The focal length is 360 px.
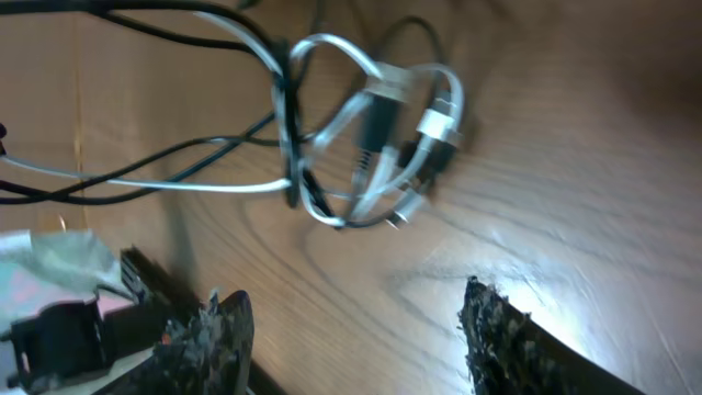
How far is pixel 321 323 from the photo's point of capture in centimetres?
29.2

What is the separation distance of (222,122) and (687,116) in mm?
352

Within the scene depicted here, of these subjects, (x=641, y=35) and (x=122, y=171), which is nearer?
(x=641, y=35)

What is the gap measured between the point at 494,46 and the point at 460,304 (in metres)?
0.142

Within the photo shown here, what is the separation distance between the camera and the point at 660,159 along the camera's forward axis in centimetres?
14.0

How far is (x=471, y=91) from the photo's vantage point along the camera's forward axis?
0.619 ft

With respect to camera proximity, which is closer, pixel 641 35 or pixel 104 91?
pixel 641 35

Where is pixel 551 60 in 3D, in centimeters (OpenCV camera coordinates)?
(9.3, -6.2, 16.2)

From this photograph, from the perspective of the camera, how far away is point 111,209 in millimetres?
694

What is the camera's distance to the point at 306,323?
30.6 centimetres

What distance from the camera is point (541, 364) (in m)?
0.062

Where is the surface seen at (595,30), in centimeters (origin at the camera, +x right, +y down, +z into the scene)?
(10.5, -7.0, 15.0)

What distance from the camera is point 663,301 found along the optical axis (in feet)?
0.473

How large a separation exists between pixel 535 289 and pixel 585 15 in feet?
0.416

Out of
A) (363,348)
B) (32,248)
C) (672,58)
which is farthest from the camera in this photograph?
(32,248)

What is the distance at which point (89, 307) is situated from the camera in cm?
42.9

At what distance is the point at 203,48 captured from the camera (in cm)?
38.0

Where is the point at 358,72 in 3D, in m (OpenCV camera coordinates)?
(0.007, -0.083, 0.240)

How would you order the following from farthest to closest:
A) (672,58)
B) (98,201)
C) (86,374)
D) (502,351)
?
(98,201), (86,374), (672,58), (502,351)

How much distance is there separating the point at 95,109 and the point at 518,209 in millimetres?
804

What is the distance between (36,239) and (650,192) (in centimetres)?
109.9

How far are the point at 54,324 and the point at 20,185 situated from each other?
0.570 m

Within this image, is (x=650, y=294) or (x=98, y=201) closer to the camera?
(x=650, y=294)
